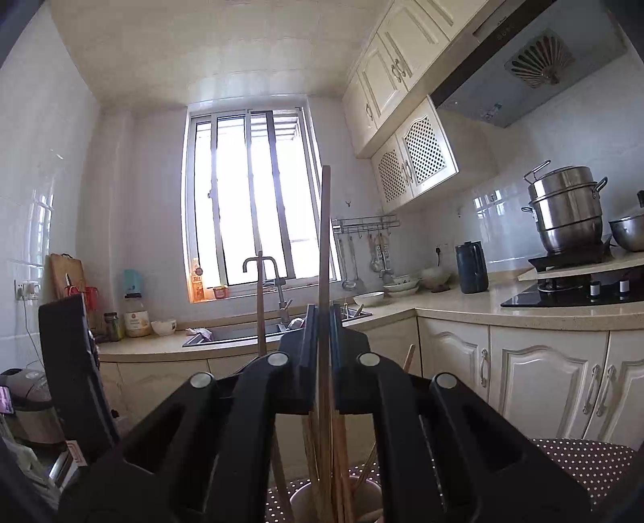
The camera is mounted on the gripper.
the spot at (x=113, y=303) depth value (cm) = 95
closest between the spot at (x=460, y=182) and the spot at (x=449, y=225) = spot at (x=460, y=182)
the spot at (x=363, y=351) range from camera (cm) = 8
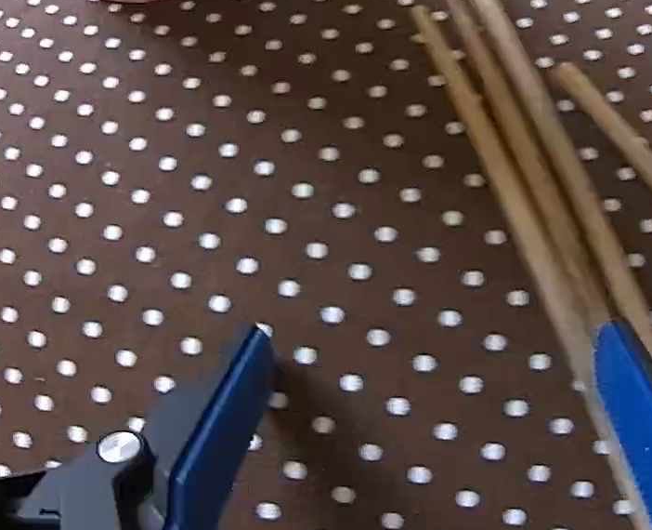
the spot at (x=436, y=337) depth value (cm) = 12
closest between the spot at (x=17, y=122) and the spot at (x=75, y=351) = spot at (x=75, y=351)
the spot at (x=305, y=473) range from camera (cm) = 11
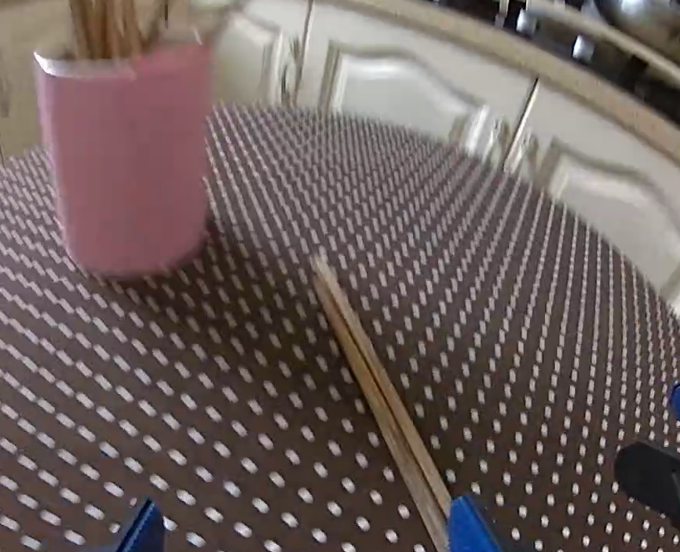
the spot at (x=378, y=418) depth value (cm) = 19
closest between the spot at (x=188, y=356) and the spot at (x=373, y=189) = spot at (x=188, y=356)
the spot at (x=145, y=174) range from camera (cm) = 19
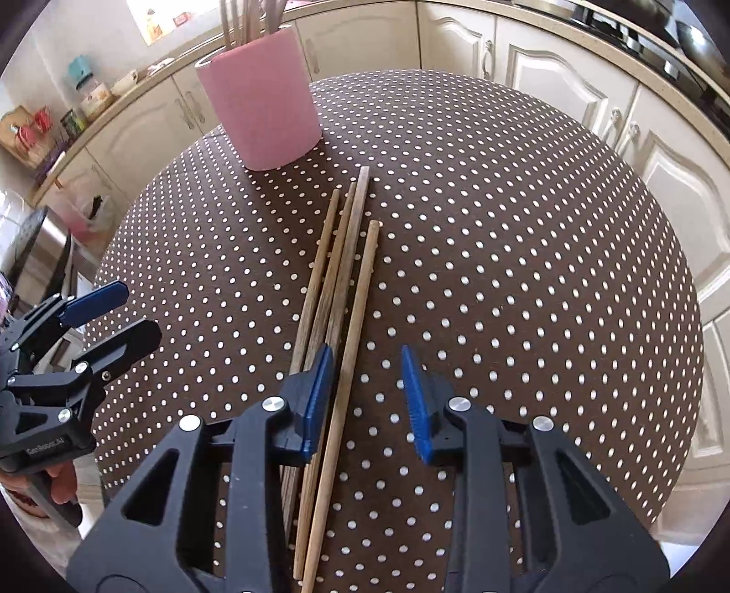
the spot at (x=272, y=402) depth value (cm) = 8
closest between the spot at (x=366, y=39) and the spot at (x=498, y=148) = spot at (x=498, y=148)
the spot at (x=416, y=151) range from camera (cm) = 19
